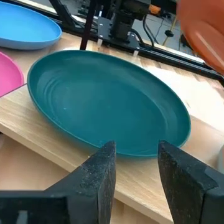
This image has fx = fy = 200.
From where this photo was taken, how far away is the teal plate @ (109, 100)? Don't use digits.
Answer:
Eleven inches
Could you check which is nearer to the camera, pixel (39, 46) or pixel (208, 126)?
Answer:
Pixel (208, 126)
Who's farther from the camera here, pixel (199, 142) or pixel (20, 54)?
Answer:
Pixel (20, 54)
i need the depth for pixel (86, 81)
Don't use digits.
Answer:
Twelve inches
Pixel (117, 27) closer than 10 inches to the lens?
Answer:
No
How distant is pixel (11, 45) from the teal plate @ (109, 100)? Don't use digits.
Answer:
Nine inches
